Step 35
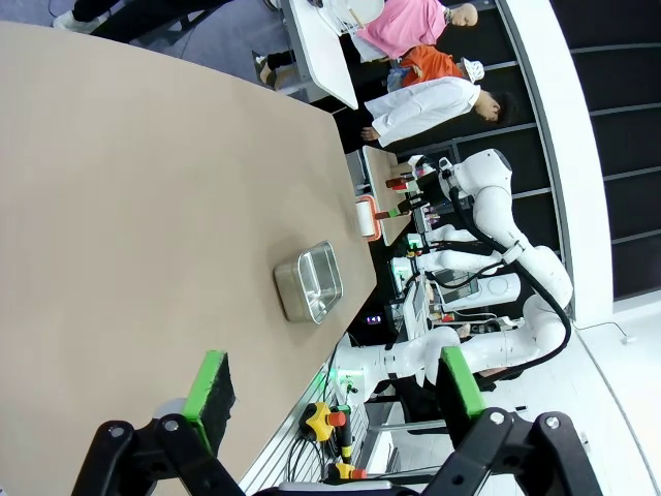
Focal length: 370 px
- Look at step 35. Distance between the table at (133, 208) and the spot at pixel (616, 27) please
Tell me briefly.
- approx 5.35 metres
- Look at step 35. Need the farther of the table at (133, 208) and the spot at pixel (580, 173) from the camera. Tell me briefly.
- Farther: the spot at pixel (580, 173)
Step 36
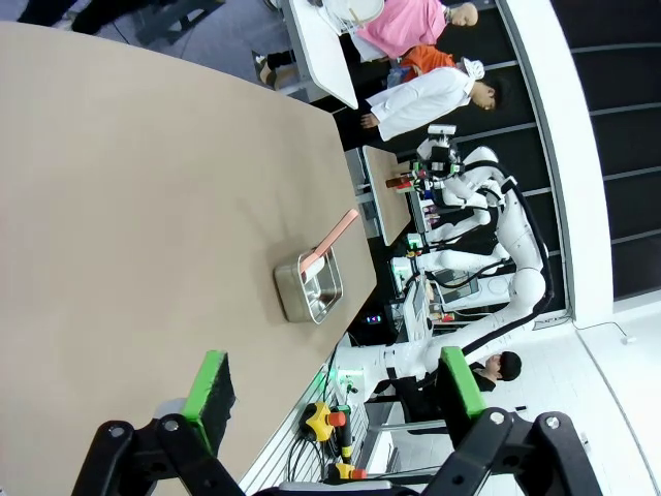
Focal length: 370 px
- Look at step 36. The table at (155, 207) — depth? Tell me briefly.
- 0.41 metres, roughly.
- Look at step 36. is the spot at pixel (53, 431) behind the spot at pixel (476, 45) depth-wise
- no
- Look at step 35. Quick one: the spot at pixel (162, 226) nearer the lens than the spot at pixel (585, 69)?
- yes
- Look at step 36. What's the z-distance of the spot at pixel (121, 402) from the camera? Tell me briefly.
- The camera is 0.31 metres from the spot at pixel (121, 402).
